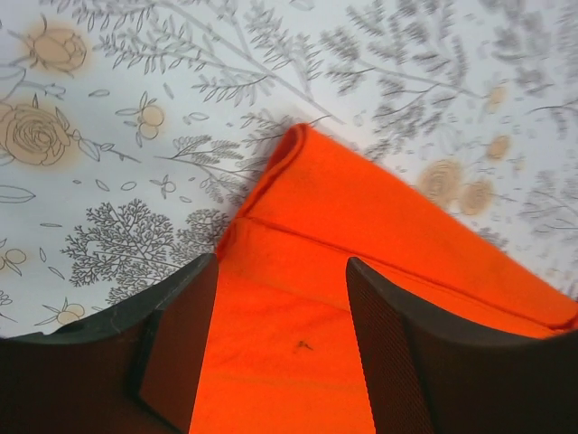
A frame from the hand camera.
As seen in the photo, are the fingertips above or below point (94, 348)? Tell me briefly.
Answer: The fingertips appear above point (94, 348) in the photo.
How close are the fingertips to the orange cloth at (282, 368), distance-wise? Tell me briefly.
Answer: Around 143 mm, I'd say.
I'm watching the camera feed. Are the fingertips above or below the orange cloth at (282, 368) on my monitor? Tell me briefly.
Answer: In the camera image, the fingertips are above the orange cloth at (282, 368).
